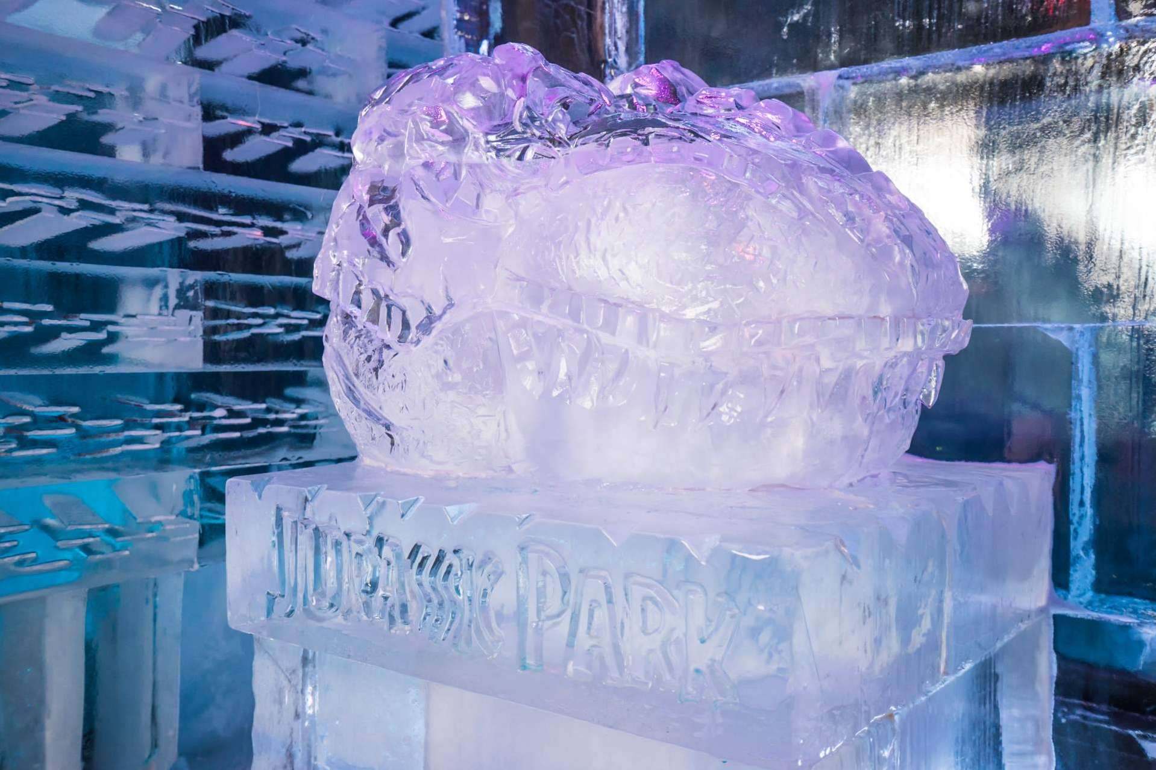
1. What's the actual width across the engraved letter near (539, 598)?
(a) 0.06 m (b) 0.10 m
a
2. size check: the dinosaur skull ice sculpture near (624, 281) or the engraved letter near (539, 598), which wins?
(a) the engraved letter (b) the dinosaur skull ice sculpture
b
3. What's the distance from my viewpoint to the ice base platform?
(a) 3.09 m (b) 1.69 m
b
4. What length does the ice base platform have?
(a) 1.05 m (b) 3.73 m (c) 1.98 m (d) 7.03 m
a
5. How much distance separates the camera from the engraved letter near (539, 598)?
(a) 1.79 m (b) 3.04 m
a
